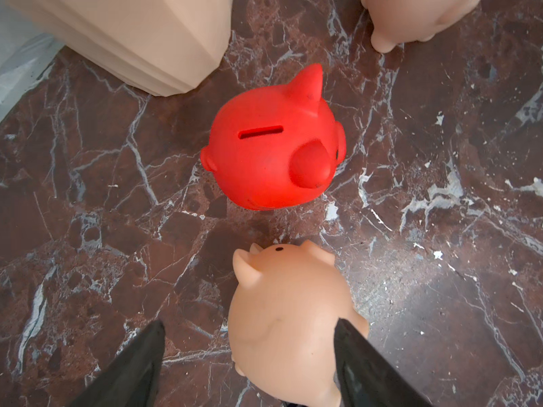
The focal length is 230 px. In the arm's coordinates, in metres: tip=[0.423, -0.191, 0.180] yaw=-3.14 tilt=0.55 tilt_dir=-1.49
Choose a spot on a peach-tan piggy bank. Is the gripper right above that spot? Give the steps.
Peach-tan piggy bank: pixel (291, 300)
Spot straight below the gripper: (253, 280)
Gap right in the image ~ 0.027 m
Gap up in the image ~ -0.009 m
Image right, in the arm's axes = (cos(yaw), sin(yaw)) = (cos(-3.14), sin(-3.14)) = (-1.000, -0.002)
Image up, in the arm's axes = (-sin(yaw), cos(yaw)) = (0.002, -1.000)
Move = gap right * image right + gap up * image up = 0.027 * (-1.000, -0.002) + (-0.009) * (0.002, -1.000) = (-0.027, 0.009) m
Target = tip + move = (0.423, -0.191) + (-0.027, 0.009) = (0.396, -0.182) m
Distance to move = sqrt((-0.027)**2 + 0.009**2) = 0.028 m
Lined up (within 0.02 m)? 0.028 >= 0.02, so no
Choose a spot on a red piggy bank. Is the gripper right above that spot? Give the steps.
Red piggy bank: pixel (273, 154)
Spot straight below the gripper: (253, 280)
Gap right in the image ~ 0.015 m
Gap up in the image ~ 0.088 m
Image right, in the arm's axes = (cos(yaw), sin(yaw)) = (cos(-3.14), sin(-3.14)) = (-1.000, -0.002)
Image up, in the arm's axes = (-sin(yaw), cos(yaw)) = (0.002, -1.000)
Move = gap right * image right + gap up * image up = 0.015 * (-1.000, -0.002) + 0.088 * (0.002, -1.000) = (-0.015, -0.088) m
Target = tip + move = (0.423, -0.191) + (-0.015, -0.088) = (0.408, -0.279) m
Distance to move = sqrt((-0.015)**2 + (-0.088)**2) = 0.089 m
Lined up (within 0.02 m)? 0.089 >= 0.02, so no
